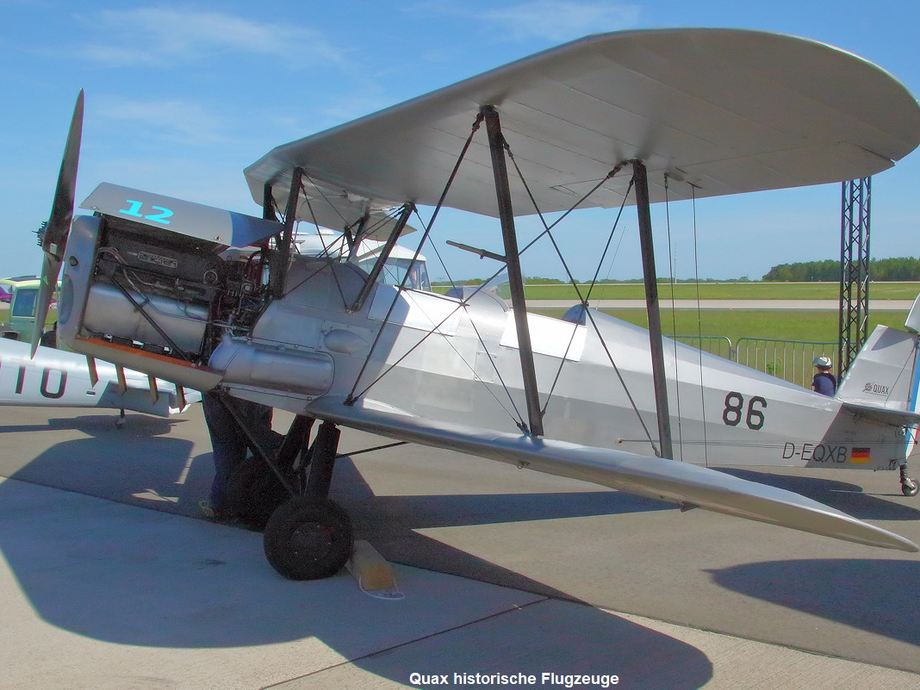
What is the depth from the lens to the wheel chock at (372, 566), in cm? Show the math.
Edge pixels: (355, 540), (393, 600)
Physical size across the view: about 39.9 cm
Apparent size = sqrt((393 - 355)^2 + (600 - 540)^2) = 71 px
Focal length: about 790 px
Depth = focal length * physical size / apparent size = 790 * 39.9 / 71 = 444.0 cm
